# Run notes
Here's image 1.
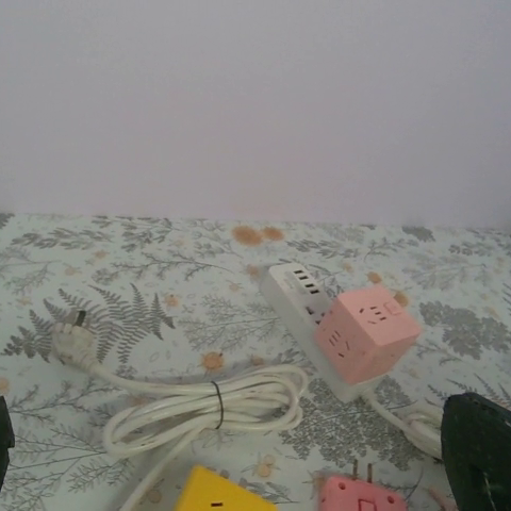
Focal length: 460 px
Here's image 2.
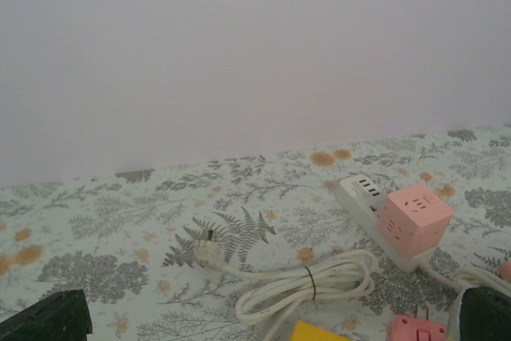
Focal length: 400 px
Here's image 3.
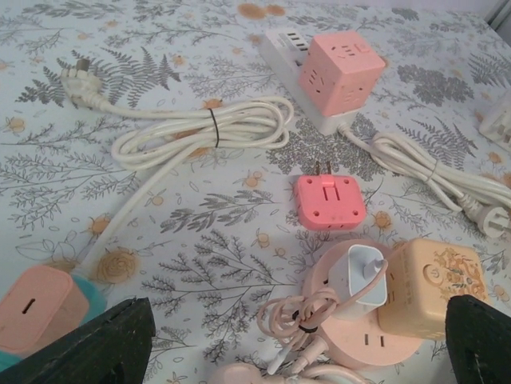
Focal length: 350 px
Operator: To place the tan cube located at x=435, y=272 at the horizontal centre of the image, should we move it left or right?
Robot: left
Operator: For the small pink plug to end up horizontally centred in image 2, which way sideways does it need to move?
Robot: left
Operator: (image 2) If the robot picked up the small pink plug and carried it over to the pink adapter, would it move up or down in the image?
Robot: up
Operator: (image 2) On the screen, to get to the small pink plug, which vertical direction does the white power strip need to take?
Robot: down
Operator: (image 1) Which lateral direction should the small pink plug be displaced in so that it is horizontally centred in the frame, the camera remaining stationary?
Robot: left
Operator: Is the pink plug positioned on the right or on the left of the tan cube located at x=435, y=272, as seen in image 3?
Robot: left
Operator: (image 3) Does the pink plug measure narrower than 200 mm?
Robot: Yes.
